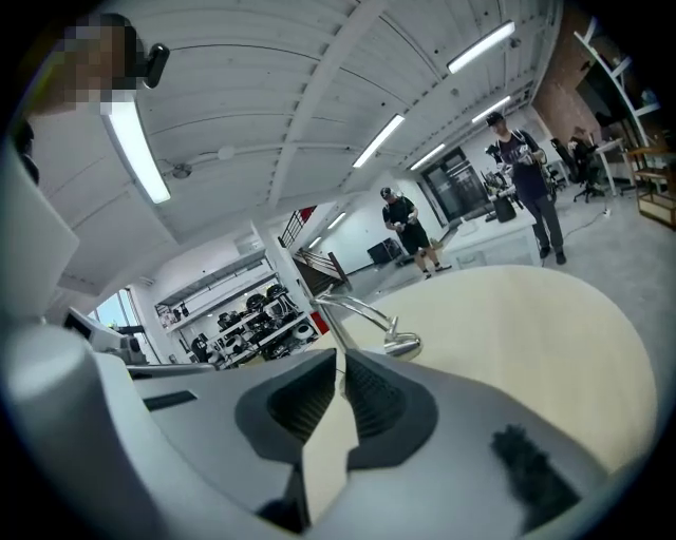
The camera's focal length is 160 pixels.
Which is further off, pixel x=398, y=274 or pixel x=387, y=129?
pixel x=398, y=274
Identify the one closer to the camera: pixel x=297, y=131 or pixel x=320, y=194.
pixel x=297, y=131
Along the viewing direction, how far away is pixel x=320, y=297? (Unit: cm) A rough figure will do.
32 centimetres
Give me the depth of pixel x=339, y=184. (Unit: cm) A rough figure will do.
420 centimetres
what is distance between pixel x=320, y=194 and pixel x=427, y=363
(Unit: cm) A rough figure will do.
438 centimetres
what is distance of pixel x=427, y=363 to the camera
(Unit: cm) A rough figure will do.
31 centimetres
